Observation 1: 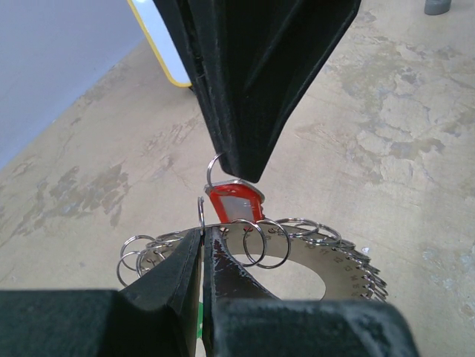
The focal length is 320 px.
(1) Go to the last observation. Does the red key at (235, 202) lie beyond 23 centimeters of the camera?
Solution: no
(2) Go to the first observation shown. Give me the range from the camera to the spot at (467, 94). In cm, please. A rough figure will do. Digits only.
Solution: 36
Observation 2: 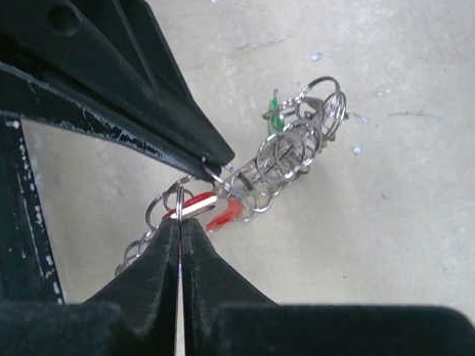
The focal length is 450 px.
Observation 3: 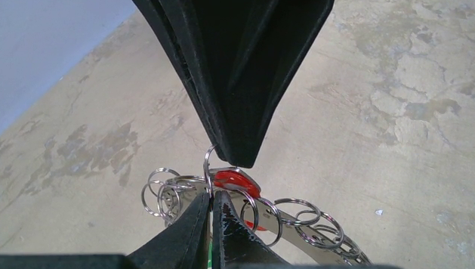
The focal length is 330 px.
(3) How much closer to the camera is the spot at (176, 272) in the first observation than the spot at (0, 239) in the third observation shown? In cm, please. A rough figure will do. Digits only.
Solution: 28
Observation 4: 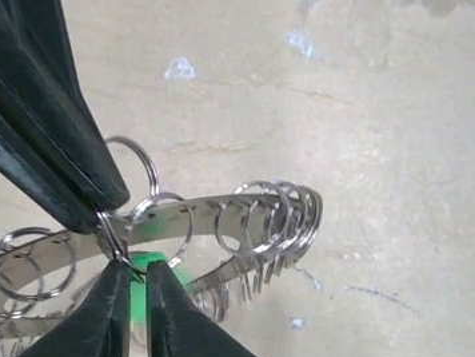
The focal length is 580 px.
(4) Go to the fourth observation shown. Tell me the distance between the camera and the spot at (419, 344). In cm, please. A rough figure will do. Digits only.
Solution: 28
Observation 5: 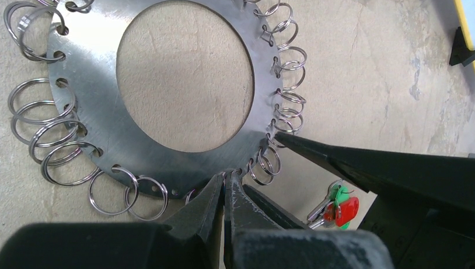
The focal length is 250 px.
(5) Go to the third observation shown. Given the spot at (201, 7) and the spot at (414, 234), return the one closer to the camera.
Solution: spot at (201, 7)
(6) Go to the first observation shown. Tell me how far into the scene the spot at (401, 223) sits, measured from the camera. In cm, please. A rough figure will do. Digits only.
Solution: 28
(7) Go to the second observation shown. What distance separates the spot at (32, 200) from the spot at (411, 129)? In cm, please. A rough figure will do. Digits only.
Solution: 27
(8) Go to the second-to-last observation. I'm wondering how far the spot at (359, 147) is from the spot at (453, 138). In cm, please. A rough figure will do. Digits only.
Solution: 5
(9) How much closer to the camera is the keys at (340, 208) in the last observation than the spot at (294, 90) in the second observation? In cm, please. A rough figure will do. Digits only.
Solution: 9
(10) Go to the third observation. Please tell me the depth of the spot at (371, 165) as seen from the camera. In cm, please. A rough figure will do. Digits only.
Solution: 30
